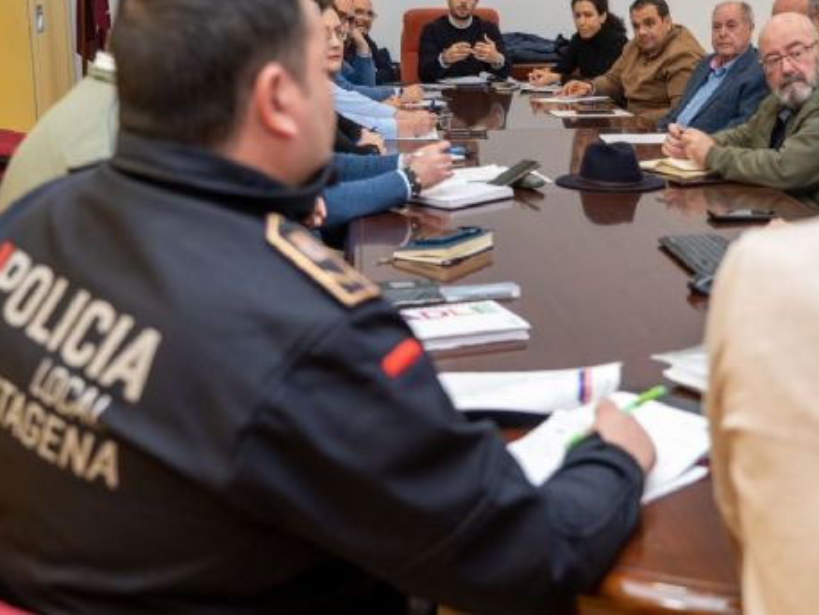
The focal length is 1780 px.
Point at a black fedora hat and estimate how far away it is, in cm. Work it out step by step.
Position in the image: (610, 170)
Opposite edges: (558, 177), (664, 183)
Size in pixels = √((664 - 558)² + (183 - 177)²) = 106 px
Real size ≈ 28.1 cm
Distance = focal length · real size / size in pixels = 1780 · 28.1 / 106 = 471.9 cm
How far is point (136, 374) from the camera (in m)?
2.52
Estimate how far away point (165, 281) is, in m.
2.54
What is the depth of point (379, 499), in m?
2.52
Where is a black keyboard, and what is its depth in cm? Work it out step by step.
Position in the image: (696, 251)
Opposite edges: (660, 244), (723, 256)
Size in pixels = √((723 - 660)² + (256 - 244)²) = 64 px
Real size ≈ 14.0 cm
Distance = focal length · real size / size in pixels = 1780 · 14.0 / 64 = 389.4 cm
